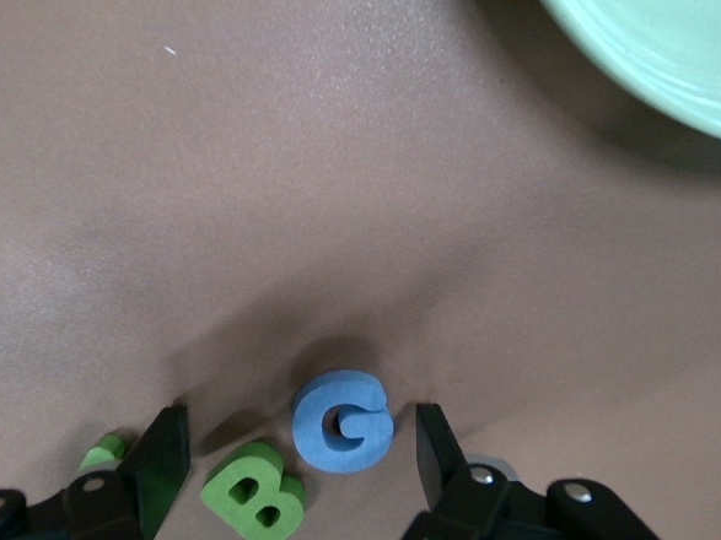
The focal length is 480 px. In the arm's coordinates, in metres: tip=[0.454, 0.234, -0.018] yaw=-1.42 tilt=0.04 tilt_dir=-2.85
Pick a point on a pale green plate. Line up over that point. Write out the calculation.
Pale green plate: at (643, 11)
Spot straight below the gripper: (301, 420)
Gap right in the image: about 0.098 m
Gap up in the image: about 0.128 m
Image right, in the arm's axes = (cos(yaw), sin(yaw)) = (cos(-1.42), sin(-1.42)) = (0.150, -0.989)
Image up, in the arm's axes = (-sin(yaw), cos(yaw)) = (0.989, 0.150)
Move = gap right * image right + gap up * image up = 0.098 * (0.150, -0.989) + 0.128 * (0.989, 0.150) = (0.141, -0.078) m
New position = tip + move = (0.454, 0.234) + (0.141, -0.078) = (0.595, 0.156) m
Distance to move = sqrt(0.141^2 + (-0.078)^2) = 0.161 m
Lined up already (within 0.02 m)? 0.161 >= 0.02, so no
